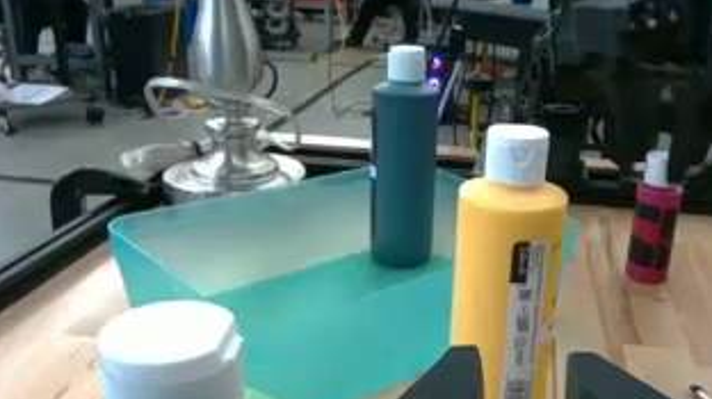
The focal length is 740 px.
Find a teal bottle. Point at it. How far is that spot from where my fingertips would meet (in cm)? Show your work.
Where the fingertips would meet: at (527, 380), depth ≈ 11.0 cm
Teal bottle: at (402, 96), depth ≈ 51.4 cm
Ahead = object depth - fingertip depth = 51.4 - 11.0 = 40.4 cm
Right of the fingertips ≈ -4.9 cm
Down from the fingertips ≈ -12.6 cm
Straight-line distance = √(ahead² + right² + down²) = √(40.4² + (-4.9)² + (-12.6)²) = 42.6 cm
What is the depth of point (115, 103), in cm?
365.9
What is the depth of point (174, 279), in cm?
40.7
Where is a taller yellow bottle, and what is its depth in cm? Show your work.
Pixel: (510, 201)
Opposite edges: (454, 289), (552, 296)
Span in the image = √((552 - 454)² + (296 - 289)²) = 98 px
Real span ≈ 4.5 cm
Depth = focal length · real span / span in the image = 740 · 4.5 / 98 = 34.0 cm
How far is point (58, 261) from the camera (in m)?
0.541
